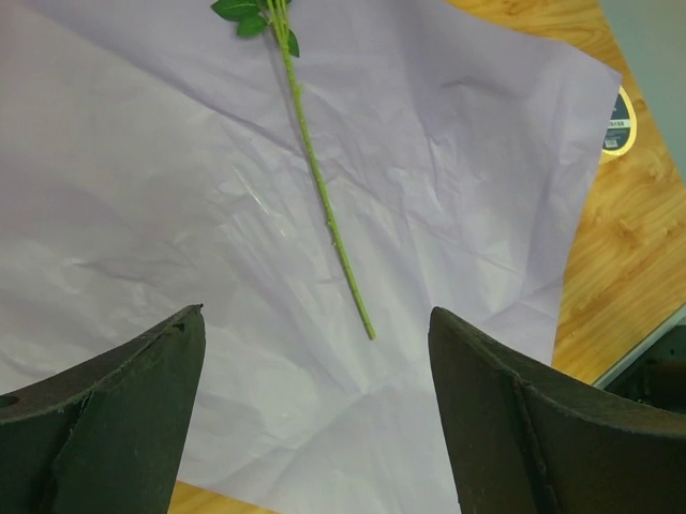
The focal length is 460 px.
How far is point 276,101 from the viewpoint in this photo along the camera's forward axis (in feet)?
1.34

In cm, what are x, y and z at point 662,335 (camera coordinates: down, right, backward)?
(9.4, 38.1, -56.7)

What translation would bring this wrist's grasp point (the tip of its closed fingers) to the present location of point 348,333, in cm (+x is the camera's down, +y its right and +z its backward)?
(4.6, 1.4, -24.4)

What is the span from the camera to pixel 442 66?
0.50 m

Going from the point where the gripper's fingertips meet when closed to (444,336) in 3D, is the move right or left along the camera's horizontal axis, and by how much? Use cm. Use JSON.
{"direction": "right", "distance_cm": 3.8}

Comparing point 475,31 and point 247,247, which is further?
point 475,31

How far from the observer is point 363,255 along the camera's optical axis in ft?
1.36

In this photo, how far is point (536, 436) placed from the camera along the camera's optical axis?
0.08 m

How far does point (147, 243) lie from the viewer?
334 mm

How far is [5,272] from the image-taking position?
0.964ft

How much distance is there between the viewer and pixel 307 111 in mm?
419

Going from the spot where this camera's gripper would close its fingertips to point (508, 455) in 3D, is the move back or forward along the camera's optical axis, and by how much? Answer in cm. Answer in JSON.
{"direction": "back", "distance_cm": 6.0}

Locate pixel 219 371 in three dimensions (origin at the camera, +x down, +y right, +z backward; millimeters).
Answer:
(84, -92, -338)

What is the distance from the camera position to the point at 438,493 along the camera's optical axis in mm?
394

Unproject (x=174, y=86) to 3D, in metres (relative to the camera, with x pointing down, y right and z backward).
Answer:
(-0.139, -0.137, -0.369)

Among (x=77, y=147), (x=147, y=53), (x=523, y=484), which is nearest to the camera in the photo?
(x=523, y=484)

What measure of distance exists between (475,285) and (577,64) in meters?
0.28

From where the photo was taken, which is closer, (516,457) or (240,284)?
(516,457)

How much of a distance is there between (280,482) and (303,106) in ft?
1.03

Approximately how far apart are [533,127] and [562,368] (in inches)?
10.15

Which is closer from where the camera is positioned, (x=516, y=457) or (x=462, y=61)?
(x=516, y=457)

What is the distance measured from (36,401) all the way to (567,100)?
56.9 cm

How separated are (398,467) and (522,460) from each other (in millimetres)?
331

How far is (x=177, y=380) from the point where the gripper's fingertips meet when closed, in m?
0.05

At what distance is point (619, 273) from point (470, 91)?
27.9 cm

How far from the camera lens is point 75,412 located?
0.221 feet

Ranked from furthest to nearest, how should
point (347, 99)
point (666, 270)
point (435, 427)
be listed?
point (666, 270)
point (347, 99)
point (435, 427)
